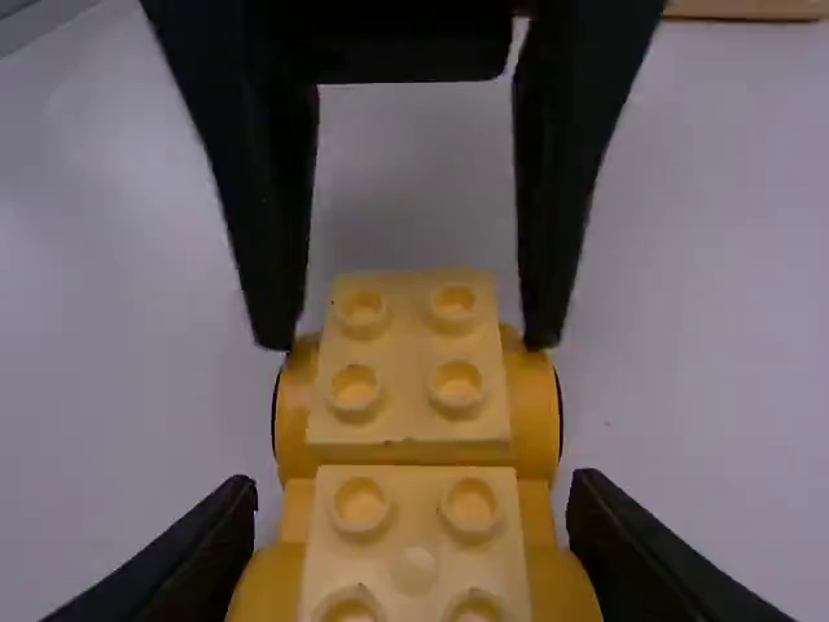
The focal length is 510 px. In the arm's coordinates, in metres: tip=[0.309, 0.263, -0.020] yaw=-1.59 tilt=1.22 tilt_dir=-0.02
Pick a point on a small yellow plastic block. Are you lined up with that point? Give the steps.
Small yellow plastic block: pixel (412, 543)
Spot straight below the gripper: (419, 503)
Error right in the image: about -0.002 m
Error up in the image: about -0.014 m
Image right, in the arm's axes = (cos(yaw), sin(yaw)) = (cos(-1.59), sin(-1.59)) = (-0.019, -1.000)
Image up, in the arm's axes = (-sin(yaw), cos(yaw)) = (1.000, -0.019)
Move = error right * image right + error up * image up = -0.002 * (-0.019, -1.000) + (-0.014) * (1.000, -0.019) = (-0.014, 0.002) m
New position = tip + move = (0.309, 0.263) + (-0.014, 0.002) = (0.295, 0.265) m
Distance to move = sqrt((-0.014)^2 + 0.002^2) = 0.014 m
Lined up (within 0.02 m)? 0.014 < 0.02, so yes
